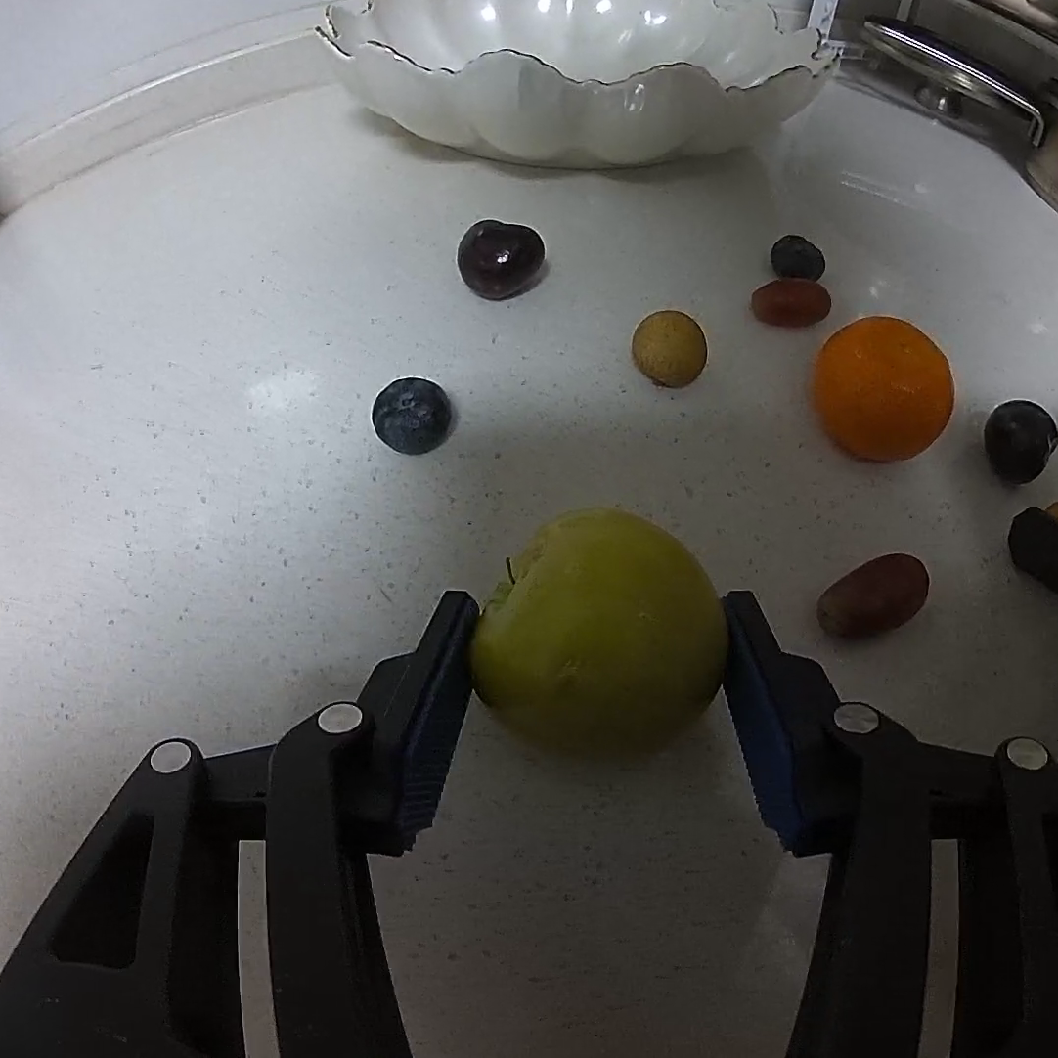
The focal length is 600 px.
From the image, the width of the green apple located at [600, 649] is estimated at forty-one millimetres.
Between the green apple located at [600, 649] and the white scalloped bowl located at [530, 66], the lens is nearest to the green apple.
